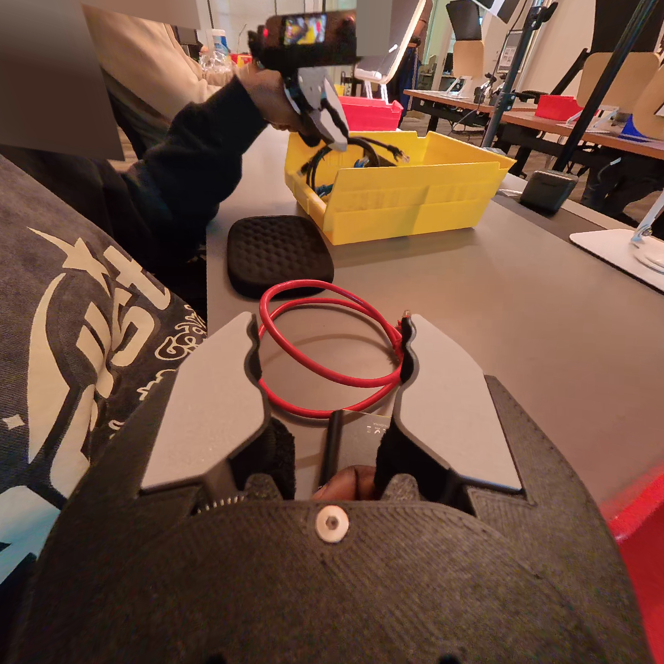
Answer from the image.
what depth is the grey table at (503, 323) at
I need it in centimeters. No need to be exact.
31 cm.
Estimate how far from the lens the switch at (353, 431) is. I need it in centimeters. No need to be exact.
19 cm.
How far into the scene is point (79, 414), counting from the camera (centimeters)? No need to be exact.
15 cm.
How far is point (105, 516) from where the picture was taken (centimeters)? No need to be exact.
5 cm.
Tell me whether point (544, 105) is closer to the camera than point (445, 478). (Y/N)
N.
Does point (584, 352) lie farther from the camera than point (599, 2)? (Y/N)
N.
